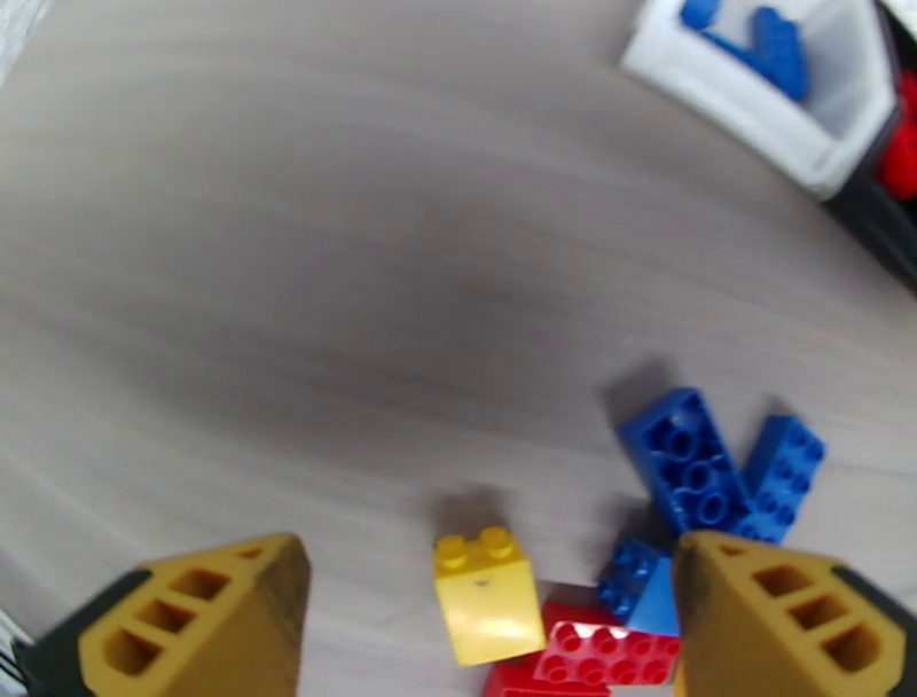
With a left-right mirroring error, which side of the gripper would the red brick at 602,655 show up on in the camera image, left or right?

Left.

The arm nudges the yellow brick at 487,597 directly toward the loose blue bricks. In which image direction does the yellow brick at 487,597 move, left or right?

Right.

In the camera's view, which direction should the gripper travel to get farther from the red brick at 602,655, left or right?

Left.

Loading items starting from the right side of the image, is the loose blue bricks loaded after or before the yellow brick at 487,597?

Before.

